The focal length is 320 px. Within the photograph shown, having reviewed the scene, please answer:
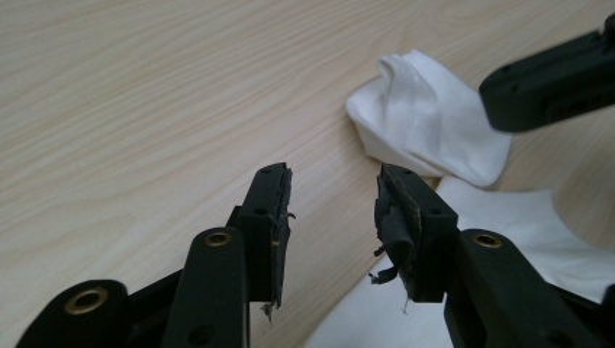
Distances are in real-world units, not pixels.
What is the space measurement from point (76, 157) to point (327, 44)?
18.0cm

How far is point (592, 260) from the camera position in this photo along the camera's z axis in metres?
0.16

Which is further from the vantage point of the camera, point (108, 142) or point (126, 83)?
point (126, 83)

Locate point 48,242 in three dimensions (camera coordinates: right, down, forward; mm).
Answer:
(-115, 31, 139)

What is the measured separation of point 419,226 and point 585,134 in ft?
0.70

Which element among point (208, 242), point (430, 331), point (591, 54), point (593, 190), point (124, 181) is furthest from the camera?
point (593, 190)

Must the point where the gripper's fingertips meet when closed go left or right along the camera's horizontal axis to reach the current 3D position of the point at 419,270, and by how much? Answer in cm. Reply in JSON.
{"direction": "right", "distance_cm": 1.7}

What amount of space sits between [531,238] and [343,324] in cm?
10.9

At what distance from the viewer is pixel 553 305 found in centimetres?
5.1

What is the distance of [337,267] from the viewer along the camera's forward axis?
0.14 meters

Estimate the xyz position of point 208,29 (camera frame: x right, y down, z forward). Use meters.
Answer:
(-0.075, -0.109, 0.235)

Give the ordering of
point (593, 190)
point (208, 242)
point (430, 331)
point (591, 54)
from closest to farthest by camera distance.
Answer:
point (208, 242) → point (591, 54) → point (430, 331) → point (593, 190)

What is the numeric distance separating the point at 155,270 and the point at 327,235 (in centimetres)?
7.8

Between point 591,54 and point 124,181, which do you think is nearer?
point 591,54

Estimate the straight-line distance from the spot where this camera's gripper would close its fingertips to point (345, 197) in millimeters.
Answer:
53

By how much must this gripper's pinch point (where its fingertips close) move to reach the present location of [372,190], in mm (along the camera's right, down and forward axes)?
(25, 1, 56)

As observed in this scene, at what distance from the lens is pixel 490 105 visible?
124mm

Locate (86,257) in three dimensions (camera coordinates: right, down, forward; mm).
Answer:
(-97, 36, 137)

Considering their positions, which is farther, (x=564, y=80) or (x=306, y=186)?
(x=306, y=186)

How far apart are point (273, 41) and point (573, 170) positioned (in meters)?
0.22

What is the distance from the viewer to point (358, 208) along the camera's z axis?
0.535ft

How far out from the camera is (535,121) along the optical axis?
0.12 m

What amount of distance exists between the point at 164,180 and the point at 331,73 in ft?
0.43

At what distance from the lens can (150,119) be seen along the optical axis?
0.599 feet

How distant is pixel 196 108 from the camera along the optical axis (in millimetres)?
191

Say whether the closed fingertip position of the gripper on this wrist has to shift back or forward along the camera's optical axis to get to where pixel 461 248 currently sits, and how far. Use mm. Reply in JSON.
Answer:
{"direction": "back", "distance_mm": 46}

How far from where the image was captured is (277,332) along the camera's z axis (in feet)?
0.42
